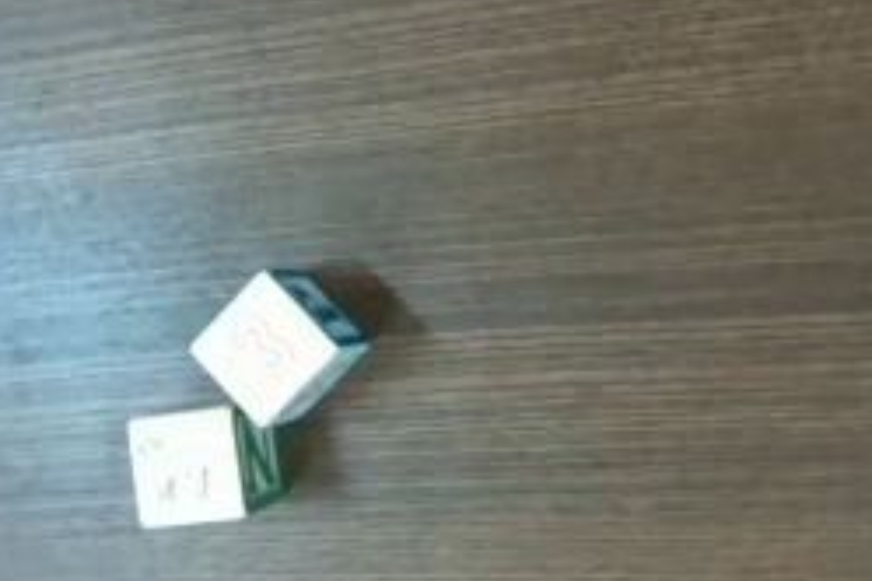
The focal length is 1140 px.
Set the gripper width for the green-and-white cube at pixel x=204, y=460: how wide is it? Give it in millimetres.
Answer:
37
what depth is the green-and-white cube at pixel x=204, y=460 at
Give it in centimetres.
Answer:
29.7
